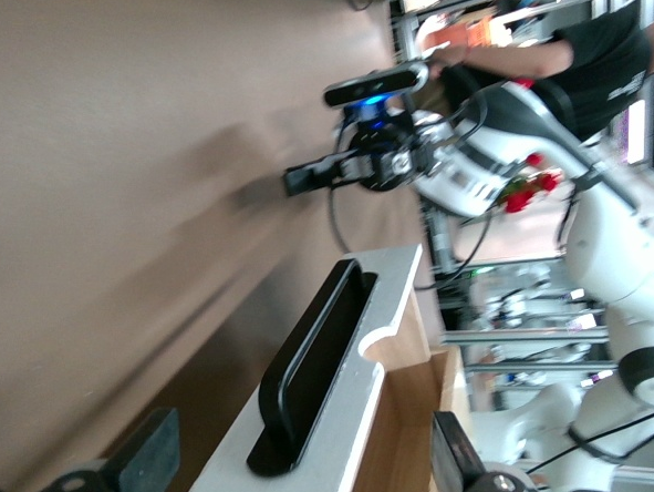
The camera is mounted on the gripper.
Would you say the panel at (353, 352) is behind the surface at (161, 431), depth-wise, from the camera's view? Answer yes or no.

yes

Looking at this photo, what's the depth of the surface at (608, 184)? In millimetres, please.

509 millimetres

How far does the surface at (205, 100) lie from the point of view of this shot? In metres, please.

0.437 metres

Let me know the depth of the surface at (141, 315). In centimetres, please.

33.4 centimetres

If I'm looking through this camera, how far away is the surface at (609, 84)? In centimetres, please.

121.5 centimetres

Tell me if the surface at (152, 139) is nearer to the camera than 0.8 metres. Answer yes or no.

yes

